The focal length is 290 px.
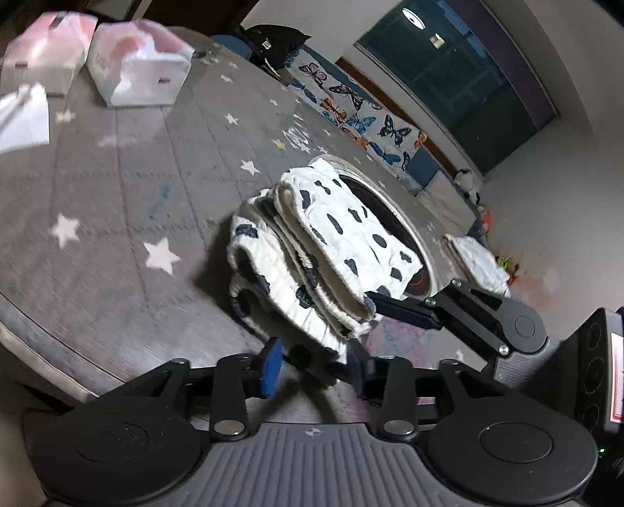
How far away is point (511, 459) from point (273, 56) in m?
1.80

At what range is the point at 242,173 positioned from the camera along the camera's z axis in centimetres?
26.5

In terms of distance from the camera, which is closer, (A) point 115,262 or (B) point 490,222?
(A) point 115,262

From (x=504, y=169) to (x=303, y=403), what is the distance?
346.6cm

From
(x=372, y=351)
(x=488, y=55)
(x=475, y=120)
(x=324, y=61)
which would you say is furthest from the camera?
(x=475, y=120)

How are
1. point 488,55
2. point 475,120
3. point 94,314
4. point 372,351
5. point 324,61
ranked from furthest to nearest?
point 475,120 → point 488,55 → point 324,61 → point 372,351 → point 94,314

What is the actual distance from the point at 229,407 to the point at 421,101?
2.95 metres

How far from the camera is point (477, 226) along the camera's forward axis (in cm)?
231.9

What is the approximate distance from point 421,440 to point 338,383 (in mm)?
151

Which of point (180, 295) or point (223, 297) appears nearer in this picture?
point (180, 295)

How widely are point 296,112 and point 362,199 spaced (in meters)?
0.22

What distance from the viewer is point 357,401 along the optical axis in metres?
0.20

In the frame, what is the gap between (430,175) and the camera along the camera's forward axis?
208.5cm

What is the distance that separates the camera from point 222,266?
0.19 meters

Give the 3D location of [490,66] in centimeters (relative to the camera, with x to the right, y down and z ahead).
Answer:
(178.6, -210.4, 195.9)

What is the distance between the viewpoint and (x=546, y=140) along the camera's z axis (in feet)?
7.07

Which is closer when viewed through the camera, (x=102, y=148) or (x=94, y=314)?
(x=94, y=314)

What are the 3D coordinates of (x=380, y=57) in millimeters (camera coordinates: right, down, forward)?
(618, -2038, 2118)

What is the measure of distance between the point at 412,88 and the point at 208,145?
2.86 meters

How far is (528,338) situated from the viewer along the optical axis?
158mm

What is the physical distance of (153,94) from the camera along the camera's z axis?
214 mm

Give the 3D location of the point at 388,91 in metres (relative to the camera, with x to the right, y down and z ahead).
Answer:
(0.665, -1.650, 2.192)

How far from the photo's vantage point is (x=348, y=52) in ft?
6.54
